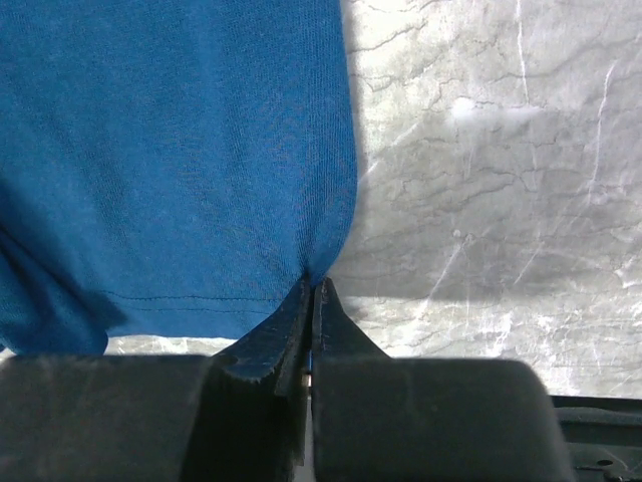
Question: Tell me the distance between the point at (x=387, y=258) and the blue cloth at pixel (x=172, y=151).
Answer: approximately 0.080 m

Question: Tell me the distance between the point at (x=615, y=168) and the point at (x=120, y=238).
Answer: approximately 0.166 m

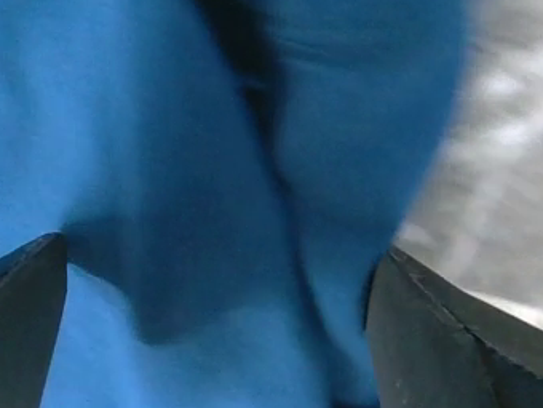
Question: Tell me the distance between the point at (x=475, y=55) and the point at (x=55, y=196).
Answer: approximately 0.090 m

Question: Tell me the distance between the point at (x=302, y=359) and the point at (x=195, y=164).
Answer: approximately 0.053 m

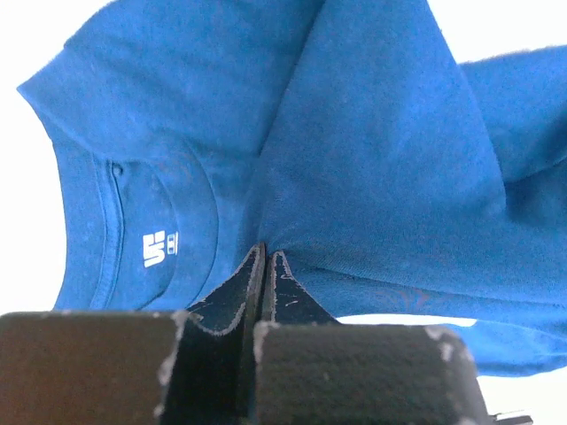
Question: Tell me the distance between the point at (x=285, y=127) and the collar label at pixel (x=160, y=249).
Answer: approximately 0.096 m

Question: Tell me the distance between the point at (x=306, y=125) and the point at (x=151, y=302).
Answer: approximately 0.141 m

